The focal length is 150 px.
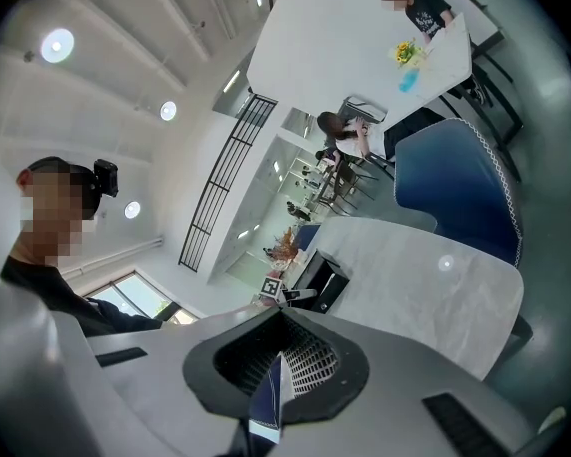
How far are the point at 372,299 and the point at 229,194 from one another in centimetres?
435.6

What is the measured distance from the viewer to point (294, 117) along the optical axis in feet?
12.548

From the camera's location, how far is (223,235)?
4.367m

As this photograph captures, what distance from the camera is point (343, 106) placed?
2.341 m

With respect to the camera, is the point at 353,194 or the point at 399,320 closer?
the point at 399,320

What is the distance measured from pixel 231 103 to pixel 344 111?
351.8 cm

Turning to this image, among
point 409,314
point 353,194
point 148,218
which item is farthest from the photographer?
point 148,218

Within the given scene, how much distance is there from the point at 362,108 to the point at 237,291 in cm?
582.0

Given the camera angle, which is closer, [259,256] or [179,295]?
[179,295]

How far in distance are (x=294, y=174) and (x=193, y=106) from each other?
12.860 feet

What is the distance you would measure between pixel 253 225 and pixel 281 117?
3.633 metres

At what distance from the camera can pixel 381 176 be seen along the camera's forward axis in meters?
1.950

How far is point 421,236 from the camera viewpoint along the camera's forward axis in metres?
0.262

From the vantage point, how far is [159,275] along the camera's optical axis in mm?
3501

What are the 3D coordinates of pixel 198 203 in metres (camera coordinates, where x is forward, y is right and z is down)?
(4.112, -2.588, -0.764)

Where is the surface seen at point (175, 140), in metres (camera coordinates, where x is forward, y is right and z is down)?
(3.599, -3.285, -2.693)

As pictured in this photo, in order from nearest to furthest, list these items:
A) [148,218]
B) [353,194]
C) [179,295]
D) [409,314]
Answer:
[409,314] → [353,194] → [179,295] → [148,218]

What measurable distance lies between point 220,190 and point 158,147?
2.583 m

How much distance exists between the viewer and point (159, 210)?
4079 millimetres

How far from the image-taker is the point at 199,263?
4541 mm

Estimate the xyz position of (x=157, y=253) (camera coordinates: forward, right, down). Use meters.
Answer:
(4.105, -4.287, 0.806)

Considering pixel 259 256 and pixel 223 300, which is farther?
pixel 259 256

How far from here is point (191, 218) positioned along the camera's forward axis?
421.7 cm
